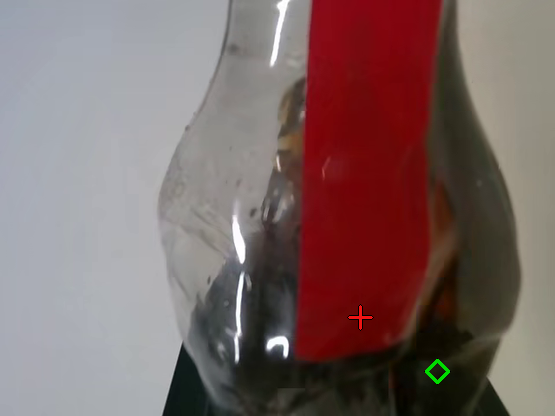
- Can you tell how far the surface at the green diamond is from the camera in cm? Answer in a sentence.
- Relative to the camera, the surface at the green diamond sits at a depth of 6 centimeters.
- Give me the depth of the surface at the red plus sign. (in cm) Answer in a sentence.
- Along the camera's viewing axis, the surface at the red plus sign is 8 centimeters out.
